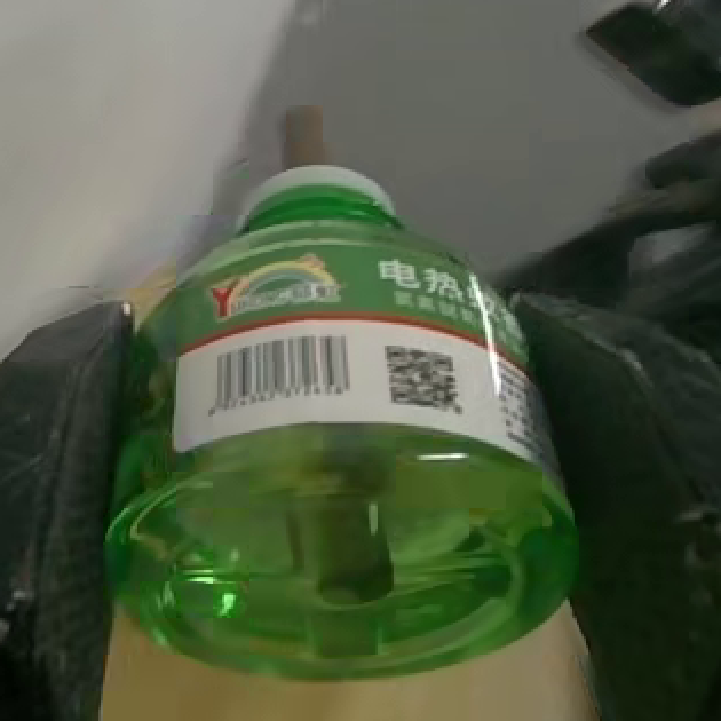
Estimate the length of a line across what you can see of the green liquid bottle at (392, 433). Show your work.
Real size ≈ 3.6 cm
Opposite edges: (144, 393), (557, 460)
Size in the image = sqrt((557 - 144)^2 + (460 - 393)^2) = 418 px
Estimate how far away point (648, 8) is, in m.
0.240
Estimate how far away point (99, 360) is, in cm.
8.0
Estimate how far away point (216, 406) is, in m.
0.074
